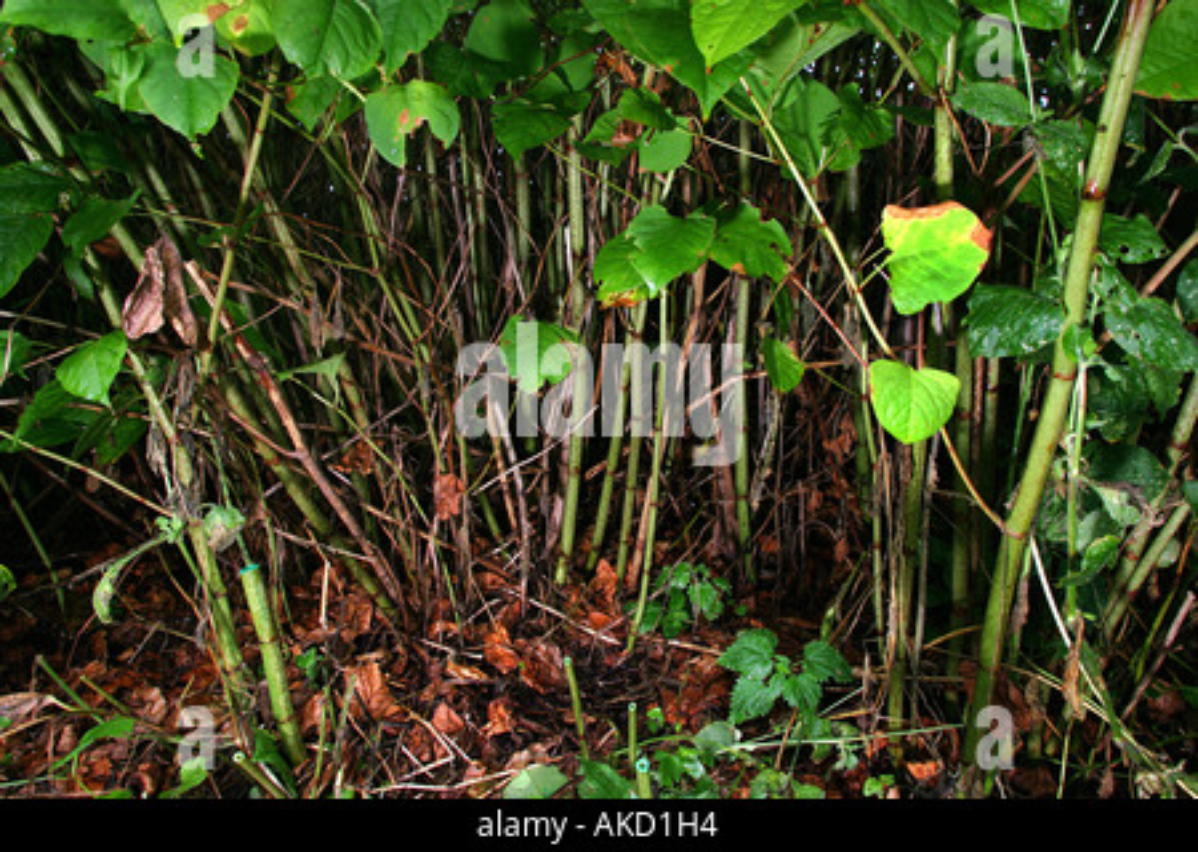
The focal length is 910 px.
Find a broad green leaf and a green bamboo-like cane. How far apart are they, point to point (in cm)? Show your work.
Broad green leaf: at (933, 254), depth ≈ 84.0 cm
Green bamboo-like cane: at (272, 661), depth ≈ 113.1 cm
Gap across the image ≈ 84.4 cm
Depth gap = 113.1 - 84.0 = 29.1 cm
Total distance = √(gap across the image² + depth gap²) = √(84.4² + 29.1²) = 89.3 cm
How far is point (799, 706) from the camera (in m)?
1.168
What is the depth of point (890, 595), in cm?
117.4
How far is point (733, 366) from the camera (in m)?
1.403
